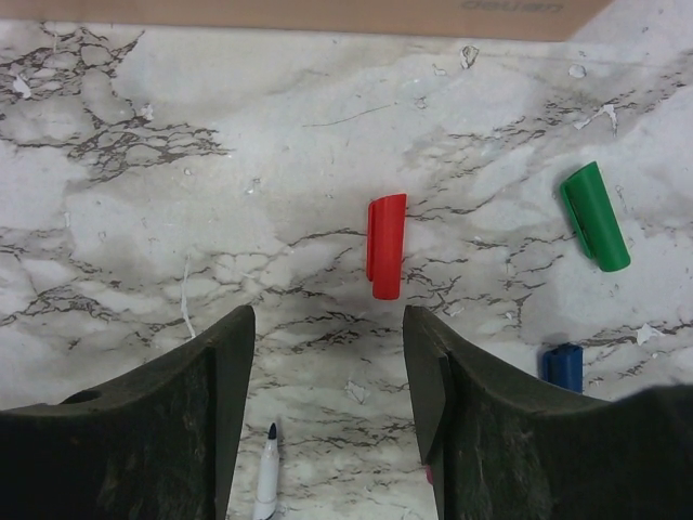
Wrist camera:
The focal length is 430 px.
Tell me if the blue cap at (563, 366) is further right than the fingers.
Yep.
Does the green cap at (595, 216) lie left or right of the jaws?
The green cap at (595, 216)? right.
how far is the red cap at (386, 246) away from the gripper tips
Use meters.
That's about 0.036 meters.
How much reach is still needed along the approach axis to get level with the green cap at (595, 216) (meters)?
0.032 meters more.
So how far away from us is the blue cap at (563, 366) in this picture (meters)?
Maybe 0.168 meters.
